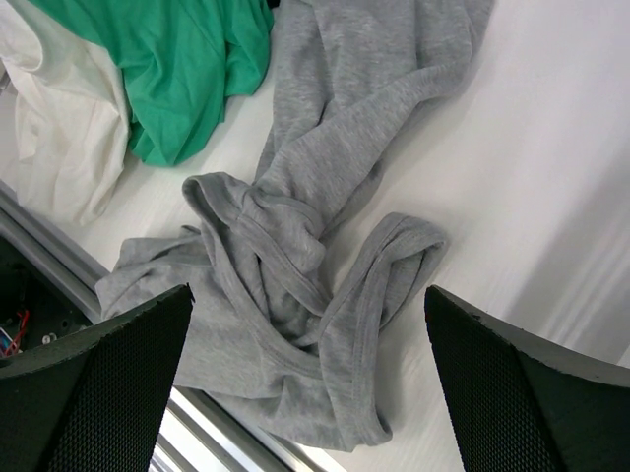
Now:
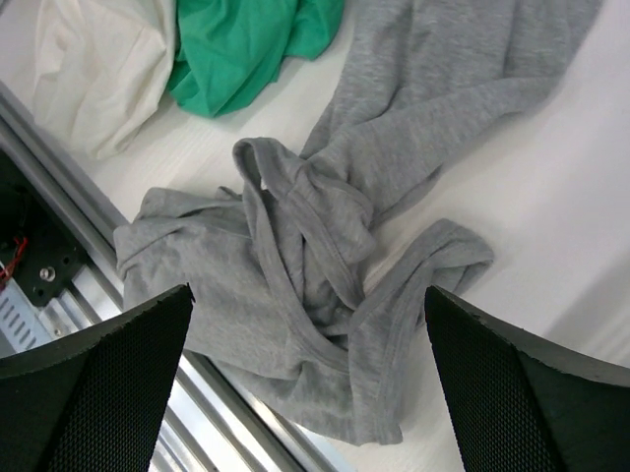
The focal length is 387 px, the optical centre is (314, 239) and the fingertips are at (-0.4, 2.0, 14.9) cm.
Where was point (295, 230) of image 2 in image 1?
[249, 251]
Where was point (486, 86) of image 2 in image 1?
[400, 81]
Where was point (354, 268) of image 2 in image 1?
[314, 276]
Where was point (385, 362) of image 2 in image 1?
[355, 361]
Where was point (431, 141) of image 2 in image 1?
[360, 142]
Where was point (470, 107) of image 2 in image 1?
[388, 103]
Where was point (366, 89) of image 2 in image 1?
[297, 110]
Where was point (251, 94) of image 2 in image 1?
[203, 138]
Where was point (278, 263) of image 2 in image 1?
[238, 284]
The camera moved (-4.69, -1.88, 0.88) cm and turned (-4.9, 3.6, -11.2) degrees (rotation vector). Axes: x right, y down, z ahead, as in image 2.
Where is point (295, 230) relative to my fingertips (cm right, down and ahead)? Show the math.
Same point in image 1: (249, 251)
Lens distortion: small
Without the rotation = (249, 251) rotated by (4.9, -3.6, 11.2) degrees = (226, 203)
Disparity in x = 226 - 295 = -69 px
Pixels from centre = 226 - 314 = -88 px
Depth = (focal length * move right - pixels from centre * move ahead) / disparity = (387 * (-4.69) - (-88) * 0.88) / (-69) = (-1815.03 - (-77.44)) / (-69) = -1737.59 / (-69) = 25.2 cm
Right of the camera = (x - centre x) * depth / focal length = (295 - 314) * 25.2 / 387 = -1.2 cm
Down from the camera = (y - centre y) * depth / focal length = (230 - 239) * 25.2 / 387 = -0.6 cm
Offset = (right, down, depth) - fingertips = (-1.2, -0.6, 25.2) - (-0.4, 2.0, 14.9) = (-0.8, -2.6, 10.3) cm
If I closed now, would that point be between the fingertips? no
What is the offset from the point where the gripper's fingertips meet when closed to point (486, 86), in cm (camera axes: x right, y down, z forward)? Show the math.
Same point in image 1: (400, 81)
Lens distortion: small
Without the rotation = (400, 81) rotated by (4.9, -3.6, 11.2) degrees = (410, 62)
Disparity in x = 410 - 486 = -76 px
Pixels from centre = 410 - 314 = 96 px
Depth = (focal length * move right - pixels from centre * move ahead) / disparity = (387 * (-4.69) - 96 * 0.88) / (-76) = (-1815.03 - 84.48) / (-76) = -1899.51 / (-76) = 25.0 cm
Right of the camera = (x - centre x) * depth / focal length = (486 - 314) * 25.0 / 387 = 11.1 cm
Down from the camera = (y - centre y) * depth / focal length = (86 - 239) * 25.0 / 387 = -9.9 cm
Offset = (right, down, depth) - fingertips = (11.1, -9.9, 25.0) - (-0.4, 2.0, 14.9) = (11.5, -11.9, 10.1) cm
If I closed now, would that point be between the fingertips? no
